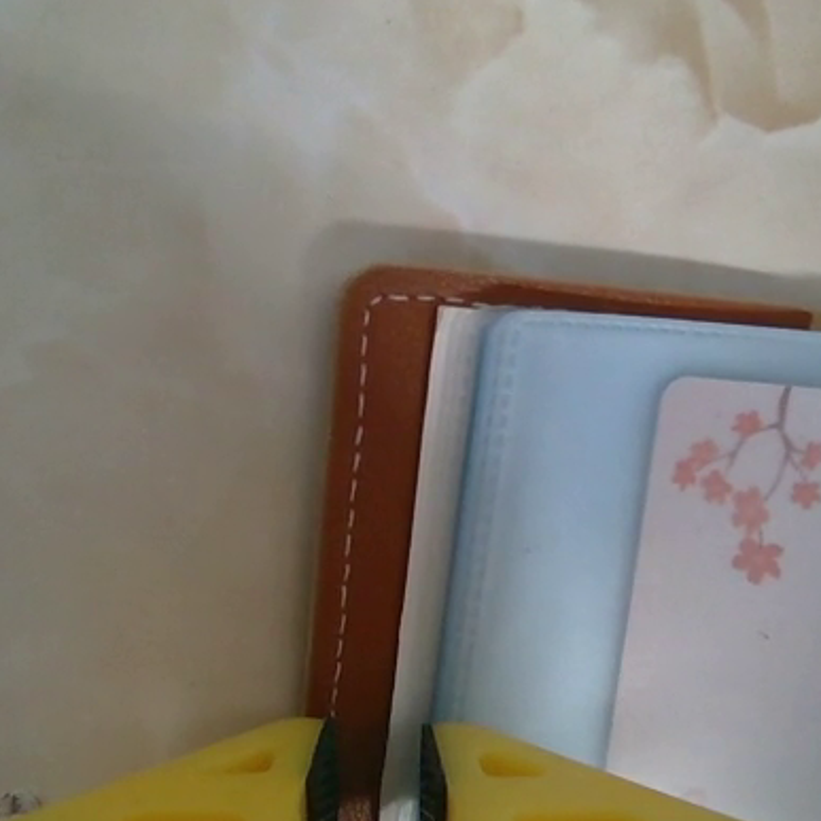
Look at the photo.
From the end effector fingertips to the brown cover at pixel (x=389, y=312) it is 0.050 m.
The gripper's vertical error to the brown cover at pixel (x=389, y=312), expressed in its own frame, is 0.047 m up.
